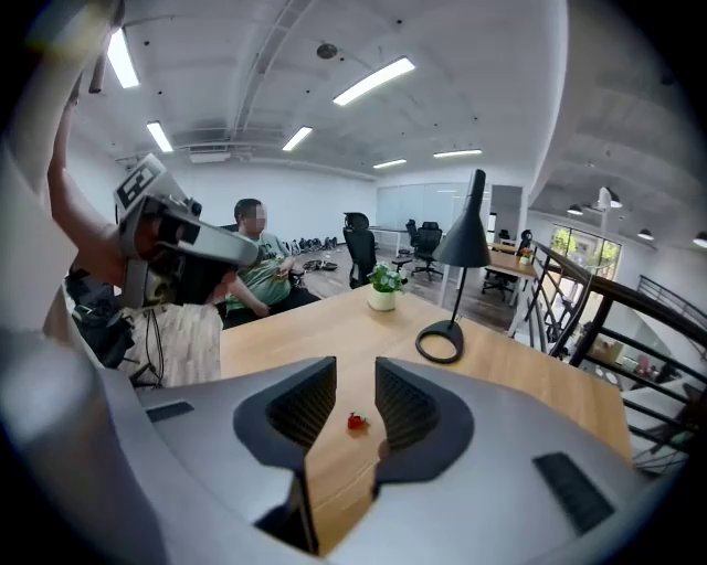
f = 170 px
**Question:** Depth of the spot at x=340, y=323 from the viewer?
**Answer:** 0.6 meters

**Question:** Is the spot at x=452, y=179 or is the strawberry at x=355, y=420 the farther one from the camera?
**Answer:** the spot at x=452, y=179

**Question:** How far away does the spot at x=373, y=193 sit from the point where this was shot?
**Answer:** 6.1 meters

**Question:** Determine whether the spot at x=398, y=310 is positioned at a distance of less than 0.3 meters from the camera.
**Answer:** no

